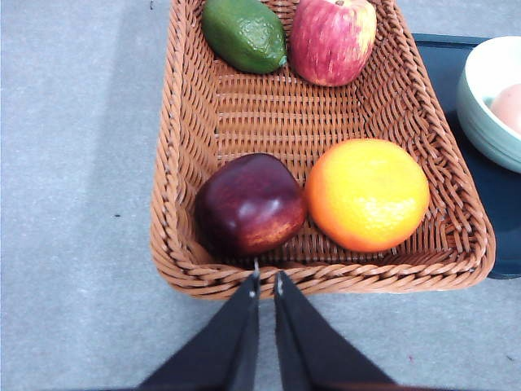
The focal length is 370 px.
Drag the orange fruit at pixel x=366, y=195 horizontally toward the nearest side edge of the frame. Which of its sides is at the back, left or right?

left

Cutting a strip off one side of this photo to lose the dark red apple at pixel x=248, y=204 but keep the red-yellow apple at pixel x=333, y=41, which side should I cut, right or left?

left

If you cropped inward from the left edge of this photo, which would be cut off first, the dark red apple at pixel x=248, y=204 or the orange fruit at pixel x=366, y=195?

the dark red apple

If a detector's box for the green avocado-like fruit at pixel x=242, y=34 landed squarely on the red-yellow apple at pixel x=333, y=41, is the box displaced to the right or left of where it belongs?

right

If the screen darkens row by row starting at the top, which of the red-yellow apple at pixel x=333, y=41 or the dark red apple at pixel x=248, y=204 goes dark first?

the red-yellow apple

